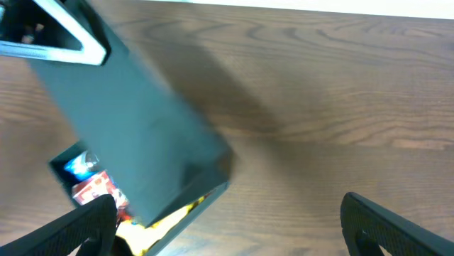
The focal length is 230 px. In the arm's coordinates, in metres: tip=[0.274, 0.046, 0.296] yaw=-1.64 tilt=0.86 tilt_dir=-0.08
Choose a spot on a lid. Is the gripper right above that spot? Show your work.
Lid: at (150, 139)
Spot straight below the gripper: (222, 227)
Offset right in the picture ≈ -0.051 m
Offset up in the picture ≈ 0.051 m
Picture right, in the arm's axes = (cos(yaw), sin(yaw)) = (cos(-1.64), sin(-1.64)) = (-0.069, -0.998)
Picture up, in the arm's axes = (-sin(yaw), cos(yaw)) = (0.998, -0.069)
Move = offset right × picture right + offset up × picture up = -0.051 × (-0.069, -0.998) + 0.051 × (0.998, -0.069) = (0.054, 0.047) m
Goal = tip + move = (0.274, 0.046) + (0.054, 0.047) = (0.328, 0.093) m
Distance to move = √(0.054² + 0.047²) = 0.072 m
Lined up (within 0.02 m)? 0.072 ≥ 0.02, so no
